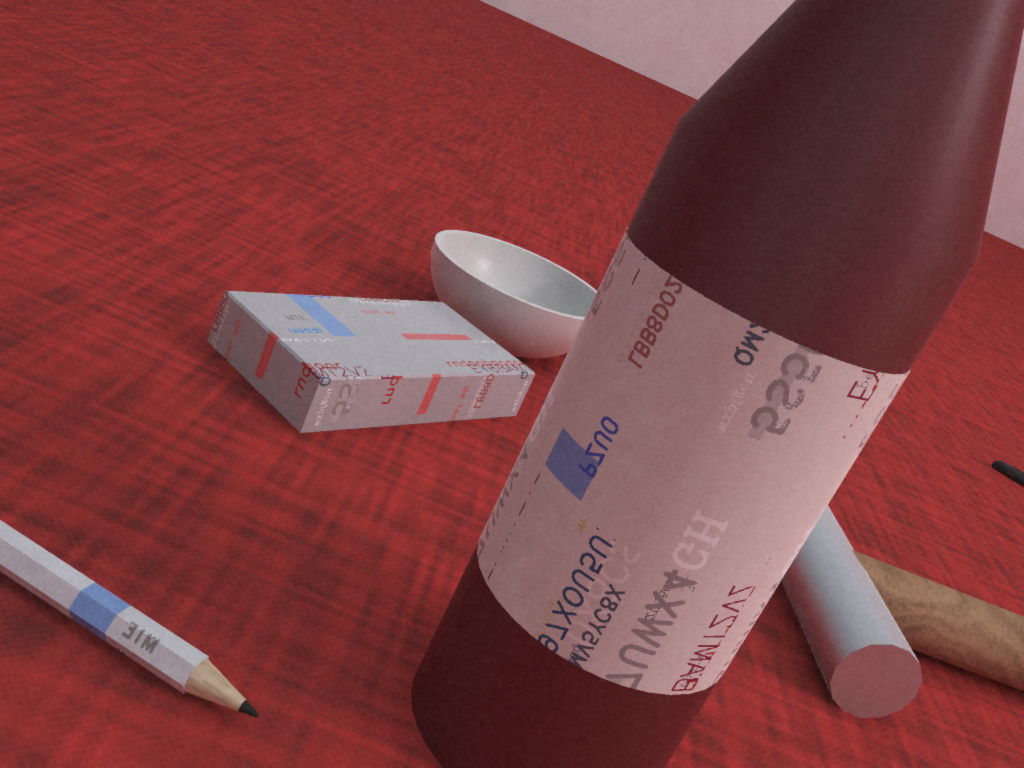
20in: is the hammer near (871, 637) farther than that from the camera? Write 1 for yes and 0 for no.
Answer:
0
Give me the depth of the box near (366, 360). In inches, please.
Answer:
13.3
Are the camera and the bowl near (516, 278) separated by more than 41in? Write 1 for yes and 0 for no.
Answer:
0
